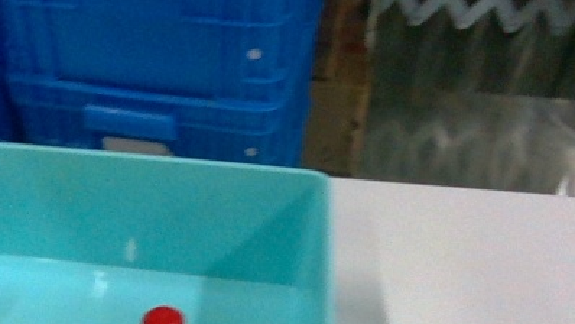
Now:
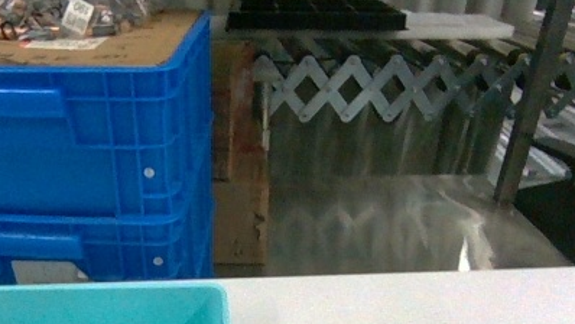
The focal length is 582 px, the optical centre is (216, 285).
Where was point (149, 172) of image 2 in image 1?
[254, 54]
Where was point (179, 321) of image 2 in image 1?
[276, 208]
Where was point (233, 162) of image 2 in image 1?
[335, 60]
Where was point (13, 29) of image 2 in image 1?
out of view
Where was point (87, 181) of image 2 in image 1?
[188, 58]
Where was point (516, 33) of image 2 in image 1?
out of view
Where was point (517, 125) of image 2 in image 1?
out of view
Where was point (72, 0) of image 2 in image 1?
out of view
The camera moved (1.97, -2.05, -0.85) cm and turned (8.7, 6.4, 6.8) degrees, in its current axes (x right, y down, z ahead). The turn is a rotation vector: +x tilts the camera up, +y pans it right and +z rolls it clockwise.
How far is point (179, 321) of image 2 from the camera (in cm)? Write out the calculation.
Same point in image 1: (276, 208)
Lens distortion: small
With the camera's turn undone = (276, 208) rotated by (-8.7, -6.4, -6.8) degrees = (206, 294)
Shift in x = 206 − 179 = 27 px
Pixels from centre = 206 − 216 = -10 px
Depth = (focal length × move right − pixels from centre × move ahead) ÷ shift = (582 × 1.97 − (-10) × (-0.85)) ÷ 27 = (1146.54 − 8.5) ÷ 27 = 1138.04 ÷ 27 = 42.1 cm
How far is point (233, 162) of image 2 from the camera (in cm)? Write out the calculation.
Same point in image 1: (335, 60)
Lens distortion: small
With the camera's turn undone = (335, 60) rotated by (-8.7, -6.4, -6.8) degrees = (244, 151)
Shift in x = 244 − 233 = 11 px
Pixels from centre = 244 − 216 = 28 px
Depth = (focal length × move right − pixels from centre × move ahead) ÷ shift = (582 × 1.97 − 28 × (-0.85)) ÷ 11 = (1146.54 − (-23.8)) ÷ 11 = 1170.34 ÷ 11 = 106.4 cm
